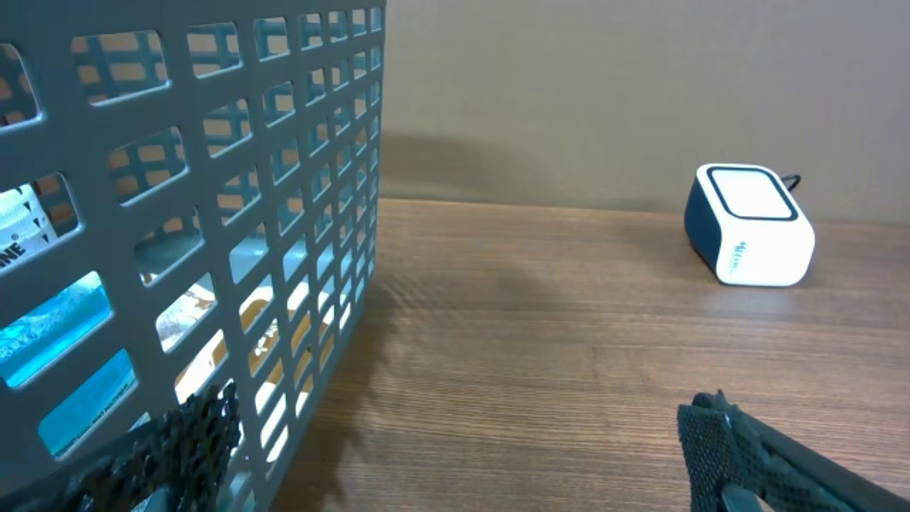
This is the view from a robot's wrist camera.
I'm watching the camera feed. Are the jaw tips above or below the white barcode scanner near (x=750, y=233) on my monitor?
Below
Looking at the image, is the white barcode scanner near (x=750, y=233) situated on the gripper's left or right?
Right
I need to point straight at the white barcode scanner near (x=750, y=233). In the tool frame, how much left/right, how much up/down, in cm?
Right by 27.8 centimeters / down by 9.9 centimeters
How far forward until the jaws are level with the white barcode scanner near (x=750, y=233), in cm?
32.9 centimeters
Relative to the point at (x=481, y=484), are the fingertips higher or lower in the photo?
Higher
